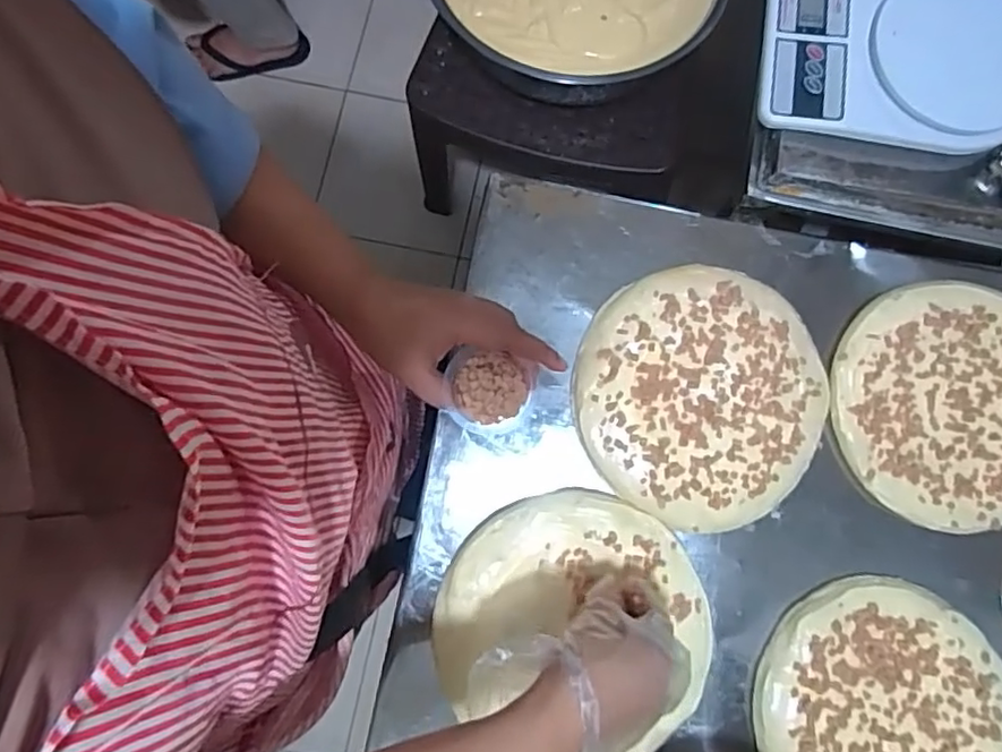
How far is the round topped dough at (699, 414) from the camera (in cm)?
52.9
